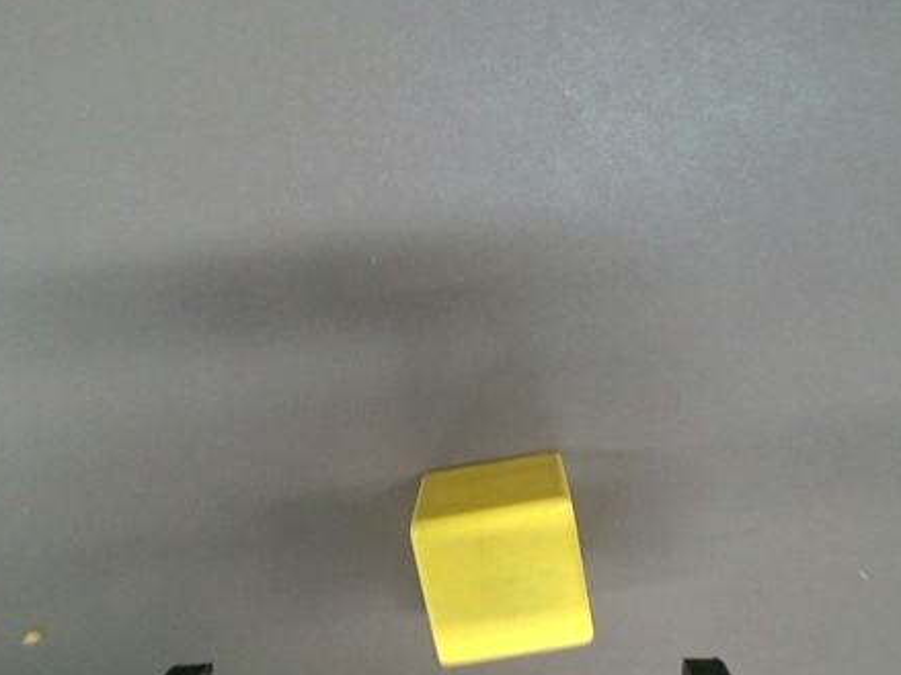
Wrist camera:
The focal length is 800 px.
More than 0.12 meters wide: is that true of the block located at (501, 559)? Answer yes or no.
no
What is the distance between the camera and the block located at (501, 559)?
24.6 centimeters
